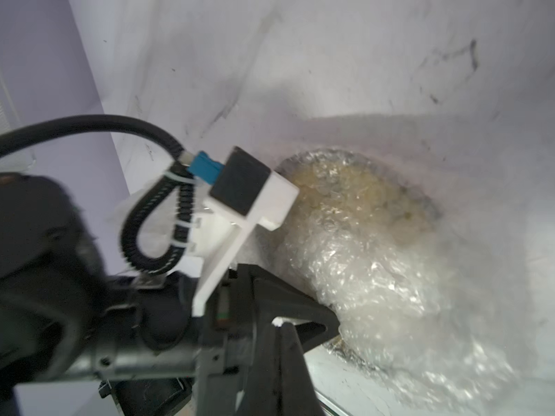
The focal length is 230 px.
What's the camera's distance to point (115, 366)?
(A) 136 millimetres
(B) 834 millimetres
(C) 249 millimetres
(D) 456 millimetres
A
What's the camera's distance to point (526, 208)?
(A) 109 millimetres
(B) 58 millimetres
A
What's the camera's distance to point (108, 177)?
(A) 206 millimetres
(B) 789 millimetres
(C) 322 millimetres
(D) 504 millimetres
D
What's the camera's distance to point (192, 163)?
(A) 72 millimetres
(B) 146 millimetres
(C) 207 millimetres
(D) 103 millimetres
B
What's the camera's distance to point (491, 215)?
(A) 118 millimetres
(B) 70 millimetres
A
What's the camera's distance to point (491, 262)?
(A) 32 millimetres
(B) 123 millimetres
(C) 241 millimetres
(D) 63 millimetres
B
